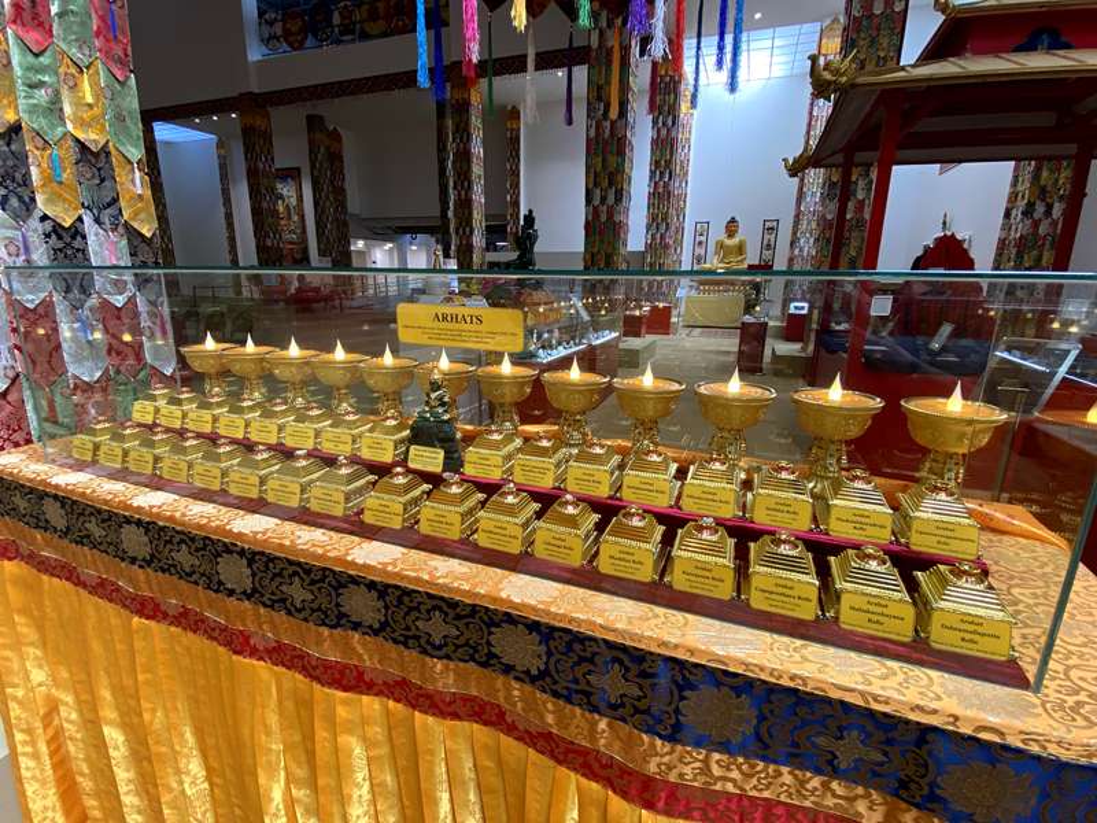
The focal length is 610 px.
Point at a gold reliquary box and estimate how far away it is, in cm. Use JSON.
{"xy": [963, 612], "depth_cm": 53.1}
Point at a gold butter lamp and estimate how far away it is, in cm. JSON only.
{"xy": [833, 428], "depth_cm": 67.4}
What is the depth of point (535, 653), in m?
0.63
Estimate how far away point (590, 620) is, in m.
0.58
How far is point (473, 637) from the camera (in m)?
0.65
